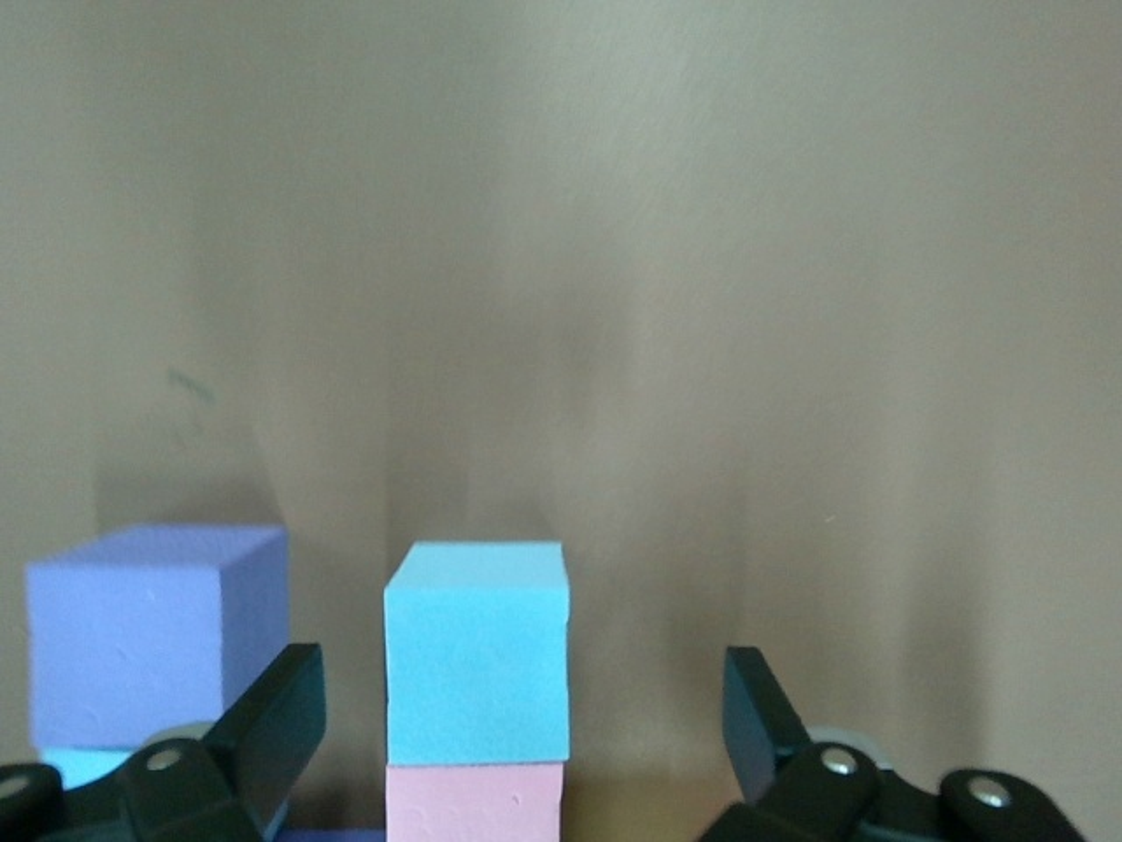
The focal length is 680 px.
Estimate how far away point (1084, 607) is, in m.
0.293
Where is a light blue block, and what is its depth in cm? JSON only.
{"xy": [477, 613], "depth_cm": 21.3}
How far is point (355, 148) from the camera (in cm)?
26.2
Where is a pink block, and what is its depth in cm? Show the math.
Pixel: (433, 802)
Edge pixels: (388, 802), (560, 802)
Apparent span = 560 - 388 = 172 px
True span: about 5.6 cm
Distance from the camera = focal length * true span / apparent span = 680 * 5.6 / 172 = 22.1 cm
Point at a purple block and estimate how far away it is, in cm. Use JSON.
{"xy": [153, 618], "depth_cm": 21.0}
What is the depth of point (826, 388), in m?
0.279
